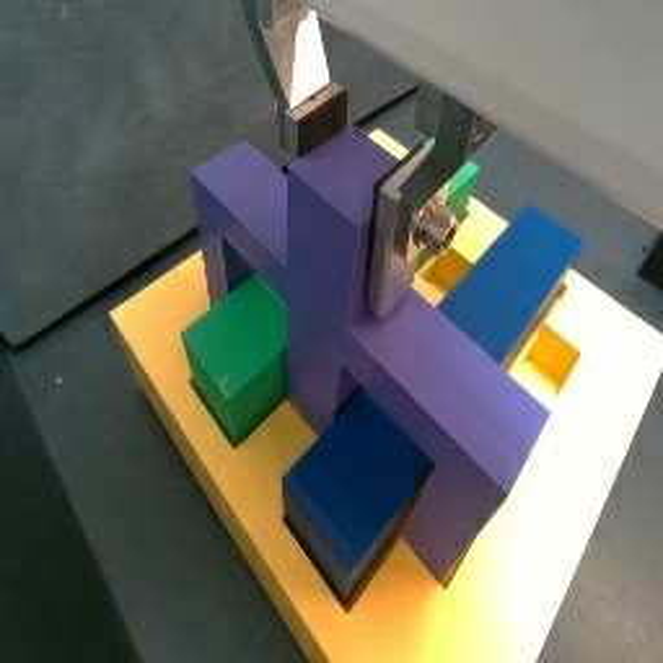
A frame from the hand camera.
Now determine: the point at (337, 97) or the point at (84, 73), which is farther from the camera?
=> the point at (84, 73)
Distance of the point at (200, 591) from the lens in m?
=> 0.207 m
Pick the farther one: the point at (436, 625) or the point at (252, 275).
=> the point at (252, 275)
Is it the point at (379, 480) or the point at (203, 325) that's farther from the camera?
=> the point at (203, 325)
